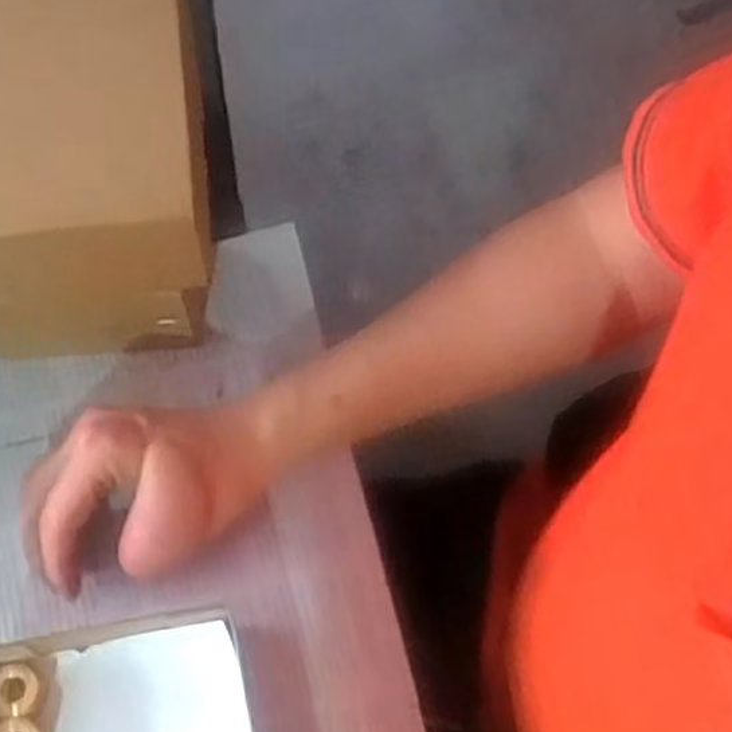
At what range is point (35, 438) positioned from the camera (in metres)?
0.46

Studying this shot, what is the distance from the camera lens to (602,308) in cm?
46.3

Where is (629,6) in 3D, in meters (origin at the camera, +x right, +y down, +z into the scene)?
(0.458, -0.629, 1.710)

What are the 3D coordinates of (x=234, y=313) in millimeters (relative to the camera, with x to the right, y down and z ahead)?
(-74, -29, 514)

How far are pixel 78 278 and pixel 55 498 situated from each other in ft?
0.34

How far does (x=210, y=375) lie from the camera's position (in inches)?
19.26

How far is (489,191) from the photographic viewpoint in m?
1.40

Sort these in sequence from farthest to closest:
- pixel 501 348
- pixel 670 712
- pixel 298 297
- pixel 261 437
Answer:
1. pixel 298 297
2. pixel 501 348
3. pixel 261 437
4. pixel 670 712

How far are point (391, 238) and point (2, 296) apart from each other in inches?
37.44

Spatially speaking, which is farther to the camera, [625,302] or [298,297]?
[298,297]

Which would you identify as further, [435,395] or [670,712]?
[435,395]

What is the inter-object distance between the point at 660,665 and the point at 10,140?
0.35m

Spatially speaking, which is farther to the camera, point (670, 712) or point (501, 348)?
point (501, 348)

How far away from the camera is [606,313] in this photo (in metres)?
0.47

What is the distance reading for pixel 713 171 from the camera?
1.190 feet

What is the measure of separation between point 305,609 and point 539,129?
1.15 m

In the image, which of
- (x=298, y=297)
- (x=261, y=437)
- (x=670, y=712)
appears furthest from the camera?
(x=298, y=297)

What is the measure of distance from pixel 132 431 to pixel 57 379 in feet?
0.34

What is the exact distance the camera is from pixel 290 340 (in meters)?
0.50

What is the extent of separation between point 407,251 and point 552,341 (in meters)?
0.88

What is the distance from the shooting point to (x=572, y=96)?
1482 millimetres

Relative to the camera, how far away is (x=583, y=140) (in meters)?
1.47

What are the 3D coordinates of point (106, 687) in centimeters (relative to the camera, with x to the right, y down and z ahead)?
(-11.3, 14.0, 38.6)
